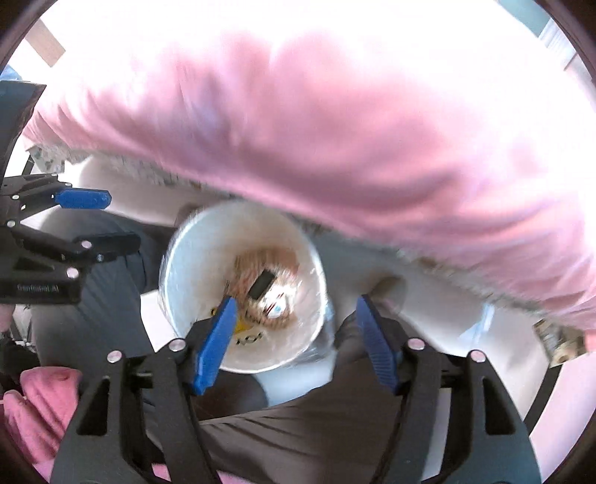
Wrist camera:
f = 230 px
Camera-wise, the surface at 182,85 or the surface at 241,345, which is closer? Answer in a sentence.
That's the surface at 182,85.
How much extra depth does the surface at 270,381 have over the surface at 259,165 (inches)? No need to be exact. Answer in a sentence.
The surface at 270,381 is 14 inches farther back.
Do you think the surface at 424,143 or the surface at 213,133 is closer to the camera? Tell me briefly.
Should be the surface at 424,143.
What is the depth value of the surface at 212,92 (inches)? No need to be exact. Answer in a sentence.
I'd say 5 inches.
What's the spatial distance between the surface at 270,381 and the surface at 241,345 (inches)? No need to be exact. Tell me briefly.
Around 10 inches, point to point.
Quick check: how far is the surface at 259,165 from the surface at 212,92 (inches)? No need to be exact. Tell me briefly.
Roughly 3 inches.
